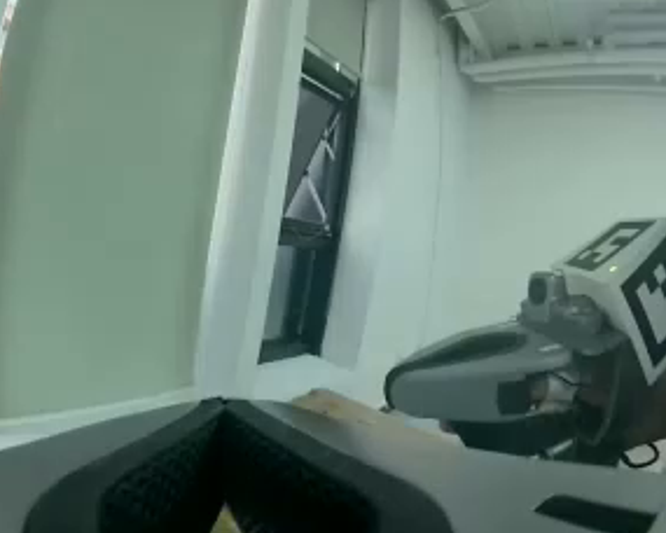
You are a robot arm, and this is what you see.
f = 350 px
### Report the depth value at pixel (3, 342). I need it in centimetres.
68.6 cm

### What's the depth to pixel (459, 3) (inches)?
94.4 in

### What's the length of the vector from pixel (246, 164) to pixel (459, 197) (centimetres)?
250.1 cm

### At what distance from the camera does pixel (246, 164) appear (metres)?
1.234 m

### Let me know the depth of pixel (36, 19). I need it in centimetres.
57.3 cm

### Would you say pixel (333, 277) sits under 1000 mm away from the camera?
no

